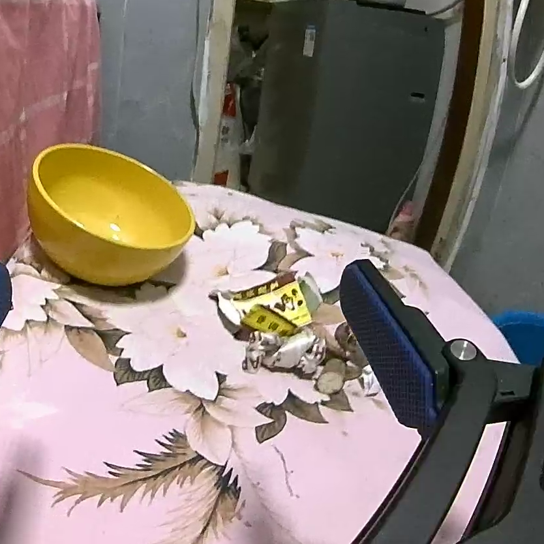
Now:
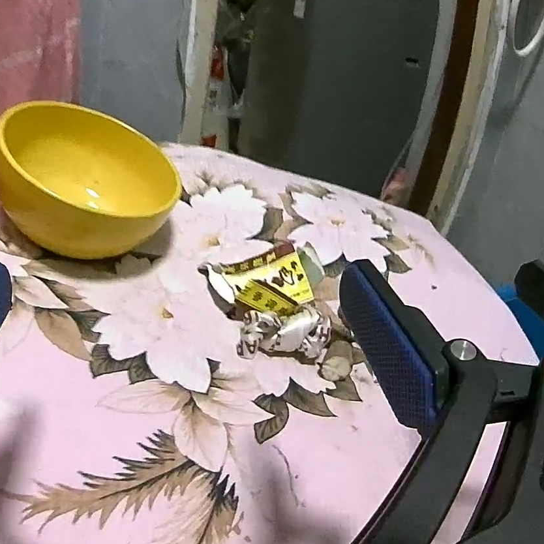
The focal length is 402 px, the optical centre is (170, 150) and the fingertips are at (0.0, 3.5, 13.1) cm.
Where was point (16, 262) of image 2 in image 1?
[48, 287]
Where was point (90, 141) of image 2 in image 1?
[112, 181]
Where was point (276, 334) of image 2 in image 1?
[277, 352]
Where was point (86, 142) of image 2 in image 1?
[109, 181]
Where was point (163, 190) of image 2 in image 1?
[178, 225]
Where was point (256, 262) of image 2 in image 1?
[260, 290]
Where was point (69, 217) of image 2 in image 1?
[94, 247]
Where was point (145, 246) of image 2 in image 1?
[161, 275]
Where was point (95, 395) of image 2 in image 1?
[118, 400]
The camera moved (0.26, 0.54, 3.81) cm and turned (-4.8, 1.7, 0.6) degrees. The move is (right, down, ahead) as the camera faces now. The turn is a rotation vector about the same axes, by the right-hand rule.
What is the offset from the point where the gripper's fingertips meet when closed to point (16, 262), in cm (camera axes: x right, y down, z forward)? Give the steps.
In image 1: (48, 287)
Lens distortion: too large to triangulate
Depth by eye ≈ 23.8 cm
Right of the camera ≈ -9.9 cm
Down from the camera ≈ 7.2 cm
Offset = (right, down, depth) - fingertips = (-9.9, 7.2, 23.8) - (0.0, 3.5, 13.1) = (-9.9, 3.7, 10.7) cm
Would the fingertips close on that exact spot? no
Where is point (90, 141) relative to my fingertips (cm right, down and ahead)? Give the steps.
In image 1: (112, 181)
Lens distortion: too large to triangulate
Depth by eye ≈ 34.3 cm
Right of the camera ≈ -7.0 cm
Down from the camera ≈ -0.7 cm
Offset = (right, down, depth) - fingertips = (-7.0, -0.7, 34.3) - (0.0, 3.5, 13.1) = (-7.0, -4.2, 21.2) cm
Would the fingertips close on that exact spot? no
